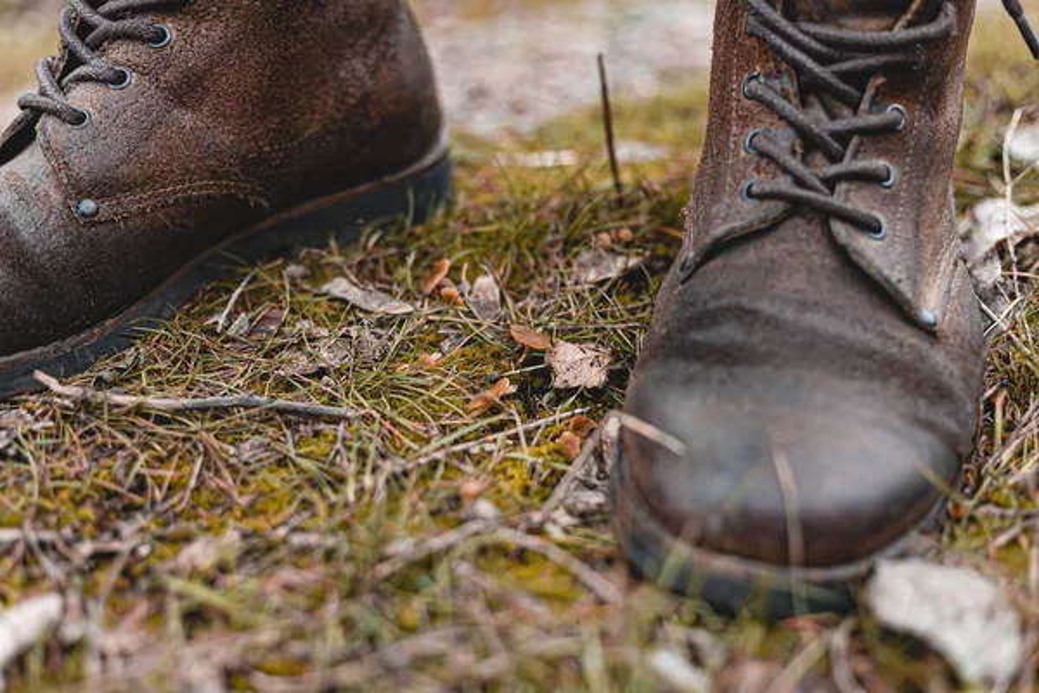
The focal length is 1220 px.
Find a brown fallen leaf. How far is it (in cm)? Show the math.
Pixel: (366, 298)
Edges: (322, 286), (414, 310)
Size in pixels = √((414 − 322)² + (310 − 286)²) = 95 px
Real size ≈ 4.1 cm
Distance = focal length × real size / size in pixels = 1220 × 4.1 / 95 = 52.7 cm
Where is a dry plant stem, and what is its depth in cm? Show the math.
Pixel: (196, 404)
Edges: (37, 376), (359, 414)
Size in pixels = √((359 − 37)² + (414 − 376)²) = 324 px
Real size ≈ 11.6 cm
Distance = focal length × real size / size in pixels = 1220 × 11.6 / 324 = 43.7 cm
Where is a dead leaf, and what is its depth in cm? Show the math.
Pixel: (951, 615)
Edges: (877, 572), (1022, 659)
Size in pixels = √((1022 − 877)² + (659 − 572)²) = 169 px
Real size ≈ 4.7 cm
Distance = focal length × real size / size in pixels = 1220 × 4.7 / 169 = 33.9 cm
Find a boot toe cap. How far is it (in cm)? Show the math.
Pixel: (781, 465)
Edges: (622, 444), (951, 485)
Size in pixels = √((951 − 622)² + (485 − 444)²) = 332 px
Real size ≈ 9.7 cm
Distance = focal length × real size / size in pixels = 1220 × 9.7 / 332 = 35.6 cm
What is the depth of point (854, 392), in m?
0.37
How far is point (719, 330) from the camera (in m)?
0.39
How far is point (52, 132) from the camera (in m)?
0.47
